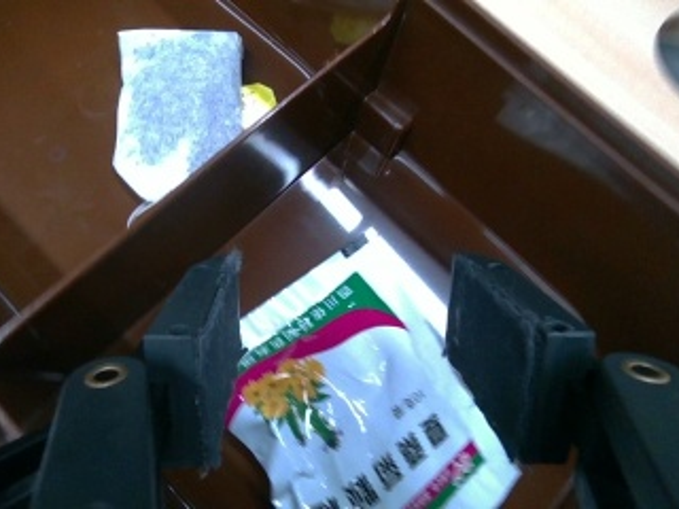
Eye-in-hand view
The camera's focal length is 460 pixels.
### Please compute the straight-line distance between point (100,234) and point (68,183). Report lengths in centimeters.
2.0 cm

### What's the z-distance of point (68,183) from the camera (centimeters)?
13.6 cm

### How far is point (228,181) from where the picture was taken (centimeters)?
10.8 cm

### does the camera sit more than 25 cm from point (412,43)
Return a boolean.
false

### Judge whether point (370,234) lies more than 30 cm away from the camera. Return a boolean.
false

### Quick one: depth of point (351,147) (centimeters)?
15.5 cm

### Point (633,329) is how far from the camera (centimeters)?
13.4 cm

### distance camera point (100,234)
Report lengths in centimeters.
13.4 cm

